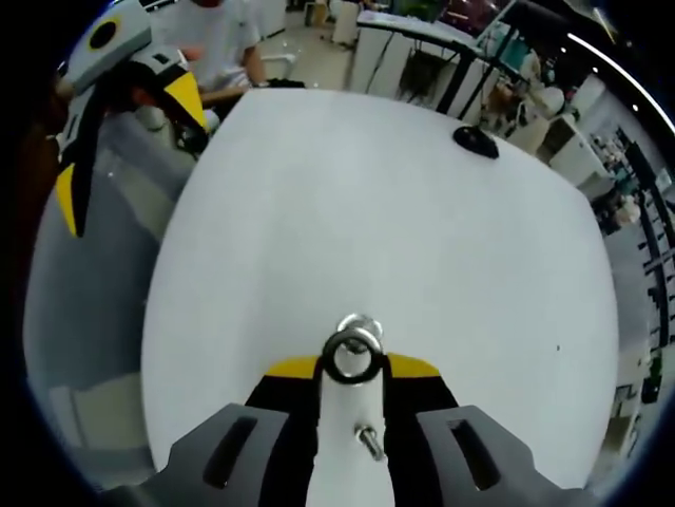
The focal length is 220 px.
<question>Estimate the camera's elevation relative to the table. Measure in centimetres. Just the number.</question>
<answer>21.0</answer>
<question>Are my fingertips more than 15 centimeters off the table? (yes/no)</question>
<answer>no</answer>
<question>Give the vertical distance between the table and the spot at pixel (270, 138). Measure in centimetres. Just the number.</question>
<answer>0.0</answer>
